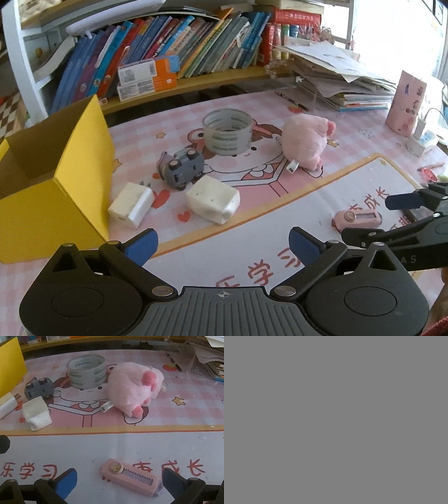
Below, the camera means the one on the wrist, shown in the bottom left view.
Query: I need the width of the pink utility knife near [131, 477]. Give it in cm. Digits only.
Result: 2.6
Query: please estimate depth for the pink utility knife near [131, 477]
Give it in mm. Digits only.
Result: 175
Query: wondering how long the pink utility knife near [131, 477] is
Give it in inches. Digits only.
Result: 3.1
